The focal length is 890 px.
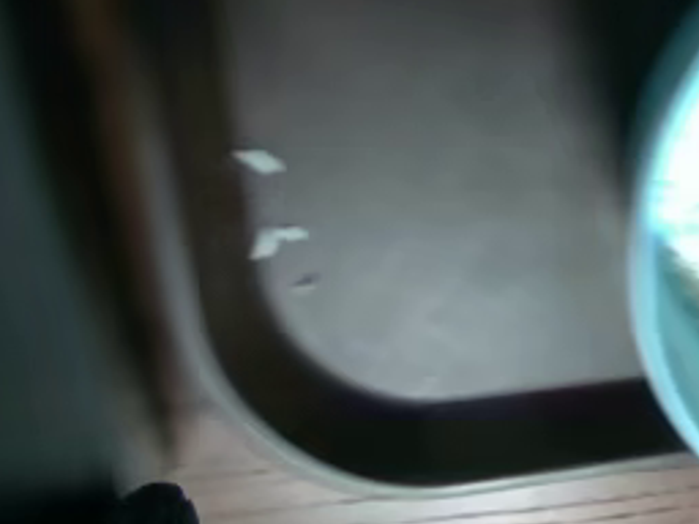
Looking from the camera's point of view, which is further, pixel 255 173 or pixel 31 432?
pixel 31 432

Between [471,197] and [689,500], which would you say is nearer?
[471,197]

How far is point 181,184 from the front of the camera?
175 millimetres

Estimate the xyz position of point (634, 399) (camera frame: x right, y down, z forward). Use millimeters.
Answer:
(63, 31, 192)

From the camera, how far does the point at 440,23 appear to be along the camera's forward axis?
0.164 metres

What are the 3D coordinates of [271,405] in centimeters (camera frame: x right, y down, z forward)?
(-1.4, 2.8, 18.6)

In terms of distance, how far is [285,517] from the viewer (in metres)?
0.211

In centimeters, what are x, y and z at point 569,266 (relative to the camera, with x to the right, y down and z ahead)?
(4.6, 0.1, 18.2)

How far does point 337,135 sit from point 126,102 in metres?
0.037

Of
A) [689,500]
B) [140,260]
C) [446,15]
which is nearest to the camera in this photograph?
[446,15]

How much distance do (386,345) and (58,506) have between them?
0.076 m

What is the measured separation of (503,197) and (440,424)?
52 millimetres

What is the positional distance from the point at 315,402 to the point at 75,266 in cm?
5.3

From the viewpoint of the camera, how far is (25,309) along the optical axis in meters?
0.188

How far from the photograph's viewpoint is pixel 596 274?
0.600ft

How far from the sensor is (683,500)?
209 millimetres

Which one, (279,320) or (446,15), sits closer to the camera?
(446,15)

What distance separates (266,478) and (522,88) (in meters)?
0.103

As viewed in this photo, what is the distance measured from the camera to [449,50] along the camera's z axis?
0.546 feet

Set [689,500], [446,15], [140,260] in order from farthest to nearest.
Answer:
[689,500] > [140,260] > [446,15]

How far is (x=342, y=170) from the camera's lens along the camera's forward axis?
17.6 cm

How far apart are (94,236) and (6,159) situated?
0.065ft

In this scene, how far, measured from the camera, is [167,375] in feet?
0.639
